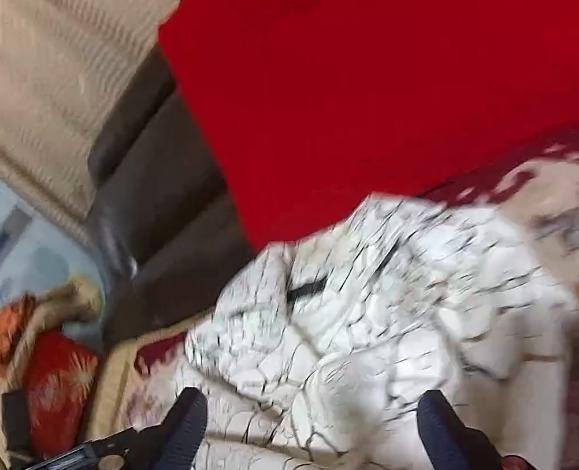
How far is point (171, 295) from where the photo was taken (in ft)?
2.358

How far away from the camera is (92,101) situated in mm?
856

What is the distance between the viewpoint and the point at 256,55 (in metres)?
0.483

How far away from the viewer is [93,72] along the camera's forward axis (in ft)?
2.616

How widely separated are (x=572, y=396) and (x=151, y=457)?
0.195 metres

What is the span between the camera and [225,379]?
37.1 cm

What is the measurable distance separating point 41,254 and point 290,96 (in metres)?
1.085

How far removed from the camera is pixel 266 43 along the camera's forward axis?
0.472 metres

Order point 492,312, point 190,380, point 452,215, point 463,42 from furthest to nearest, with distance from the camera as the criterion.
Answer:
1. point 190,380
2. point 463,42
3. point 452,215
4. point 492,312

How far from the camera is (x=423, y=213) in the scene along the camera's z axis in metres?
0.277

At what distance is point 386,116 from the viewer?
1.340 feet

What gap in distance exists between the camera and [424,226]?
26.3 cm

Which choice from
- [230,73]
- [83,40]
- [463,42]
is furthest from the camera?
[83,40]

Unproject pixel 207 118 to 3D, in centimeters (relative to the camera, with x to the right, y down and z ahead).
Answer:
(-13.2, -19.2, 54.4)

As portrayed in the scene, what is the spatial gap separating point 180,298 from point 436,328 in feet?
1.973

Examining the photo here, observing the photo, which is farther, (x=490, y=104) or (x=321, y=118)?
(x=321, y=118)

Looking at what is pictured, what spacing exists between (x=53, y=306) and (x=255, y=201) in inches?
23.99

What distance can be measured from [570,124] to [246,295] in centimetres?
42.1

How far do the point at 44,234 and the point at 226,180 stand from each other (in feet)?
3.145

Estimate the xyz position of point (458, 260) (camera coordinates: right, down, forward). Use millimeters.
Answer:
(111, 14, 215)

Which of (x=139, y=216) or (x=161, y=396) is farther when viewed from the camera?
(x=139, y=216)

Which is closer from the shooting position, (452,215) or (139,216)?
(452,215)

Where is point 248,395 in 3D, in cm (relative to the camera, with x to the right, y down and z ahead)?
(-4.2, 15.9, 32.8)
